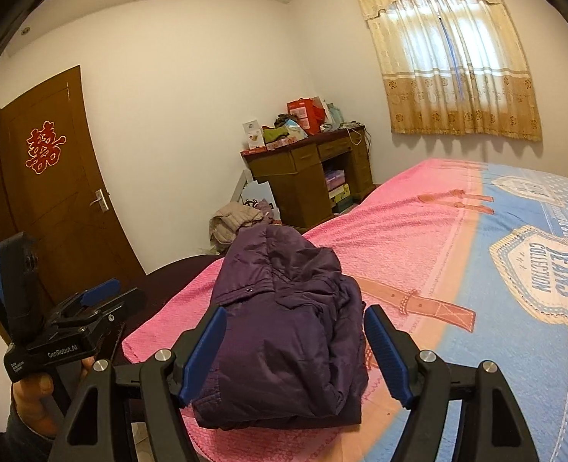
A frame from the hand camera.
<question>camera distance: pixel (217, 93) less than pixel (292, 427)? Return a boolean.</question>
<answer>False</answer>
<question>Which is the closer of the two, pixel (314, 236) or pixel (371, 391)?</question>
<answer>Closer: pixel (371, 391)</answer>
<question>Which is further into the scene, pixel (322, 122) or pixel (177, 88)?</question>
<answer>Pixel (322, 122) sits farther back.</answer>
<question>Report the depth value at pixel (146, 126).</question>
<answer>I'd estimate 1.35 meters.</answer>
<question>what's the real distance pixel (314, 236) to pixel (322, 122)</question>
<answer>About 1.90 meters, straight-line.</answer>
